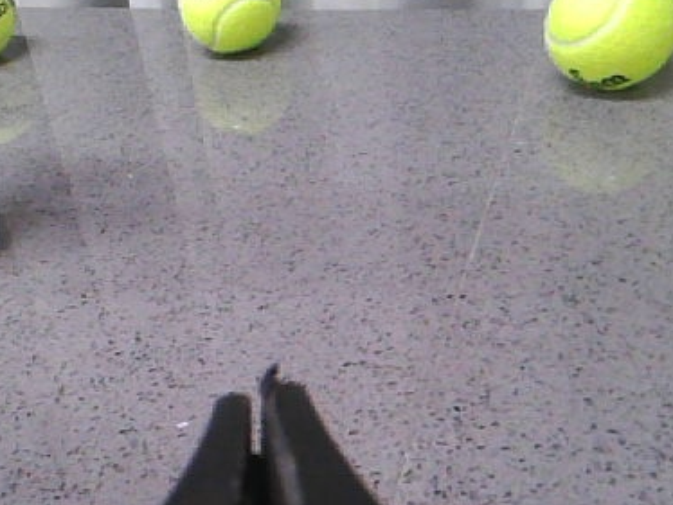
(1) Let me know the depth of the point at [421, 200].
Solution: roughly 16.9 inches
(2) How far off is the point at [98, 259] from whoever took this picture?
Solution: roughly 15.9 inches
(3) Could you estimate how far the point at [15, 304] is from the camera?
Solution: roughly 14.9 inches
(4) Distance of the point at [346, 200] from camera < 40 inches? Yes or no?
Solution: yes
